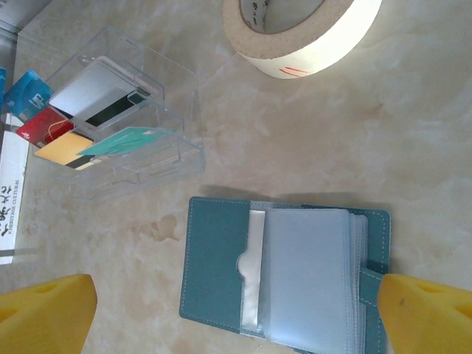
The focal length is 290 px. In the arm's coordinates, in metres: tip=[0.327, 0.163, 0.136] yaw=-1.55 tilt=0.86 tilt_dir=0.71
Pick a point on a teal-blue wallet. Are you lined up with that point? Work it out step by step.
Teal-blue wallet: at (222, 258)
Going straight down, the gripper lands at: (341, 260)
Gap right in the picture ~ -0.099 m
Gap up in the picture ~ -0.004 m
Picture right, in the arm's axes = (cos(yaw), sin(yaw)) = (cos(-1.55), sin(-1.55)) = (0.021, -1.000)
Picture up, in the arm's axes = (-sin(yaw), cos(yaw)) = (1.000, 0.021)
Move = gap right * picture right + gap up * picture up = -0.099 * (0.021, -1.000) + (-0.004) * (1.000, 0.021) = (-0.006, 0.099) m
Goal = tip + move = (0.327, 0.163) + (-0.006, 0.099) = (0.321, 0.262) m
Distance to move = sqrt((-0.006)**2 + 0.099**2) = 0.099 m
Lined up (within 0.02 m)? 0.099 >= 0.02, so no
